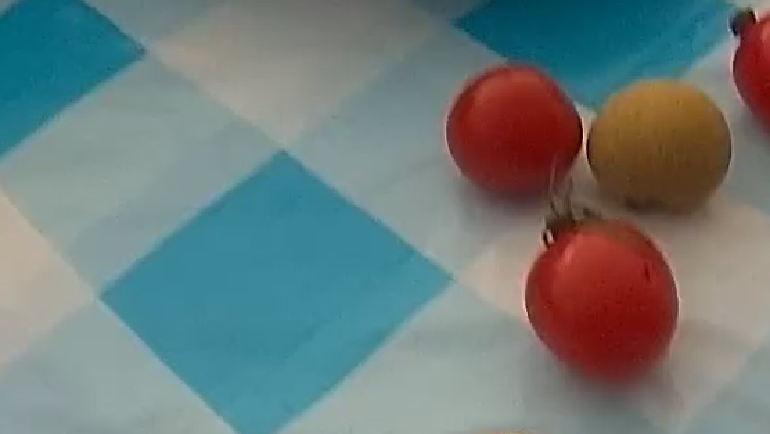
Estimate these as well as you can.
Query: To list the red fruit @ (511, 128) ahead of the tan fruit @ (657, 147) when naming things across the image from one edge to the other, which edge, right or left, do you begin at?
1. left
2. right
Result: 1
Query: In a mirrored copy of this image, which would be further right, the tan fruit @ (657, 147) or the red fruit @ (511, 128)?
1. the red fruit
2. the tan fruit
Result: 1
